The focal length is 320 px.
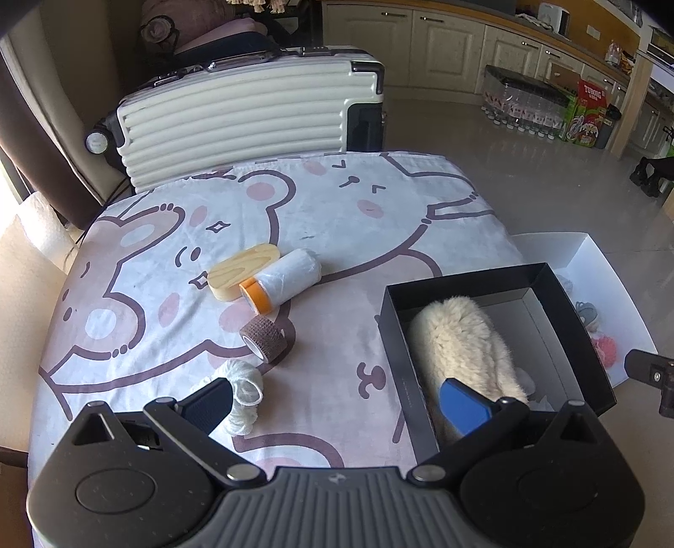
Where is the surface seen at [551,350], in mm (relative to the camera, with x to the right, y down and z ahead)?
(252, 50, 302)

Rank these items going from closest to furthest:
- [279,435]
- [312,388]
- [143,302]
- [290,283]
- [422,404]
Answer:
1. [422,404]
2. [279,435]
3. [312,388]
4. [290,283]
5. [143,302]

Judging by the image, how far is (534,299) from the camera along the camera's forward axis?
32.7 cm

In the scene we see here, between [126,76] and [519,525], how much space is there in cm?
96.1

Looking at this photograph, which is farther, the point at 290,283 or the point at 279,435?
the point at 290,283

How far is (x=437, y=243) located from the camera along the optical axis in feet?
1.313

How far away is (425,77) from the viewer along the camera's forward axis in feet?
3.558

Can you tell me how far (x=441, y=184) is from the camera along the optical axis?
1.582ft

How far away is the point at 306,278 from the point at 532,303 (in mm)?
273

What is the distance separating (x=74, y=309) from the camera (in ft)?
1.172

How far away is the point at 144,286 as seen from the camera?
36.9 cm

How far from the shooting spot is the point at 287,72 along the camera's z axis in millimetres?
389

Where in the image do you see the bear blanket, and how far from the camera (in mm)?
(337, 219), 426 mm

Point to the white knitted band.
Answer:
(244, 394)

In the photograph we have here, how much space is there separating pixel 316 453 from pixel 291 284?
0.560 ft

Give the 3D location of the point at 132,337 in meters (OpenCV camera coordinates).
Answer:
(-0.249, 0.036, 0.327)

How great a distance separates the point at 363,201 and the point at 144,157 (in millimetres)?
404

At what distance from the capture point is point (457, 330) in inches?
9.65

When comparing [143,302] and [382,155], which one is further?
[382,155]
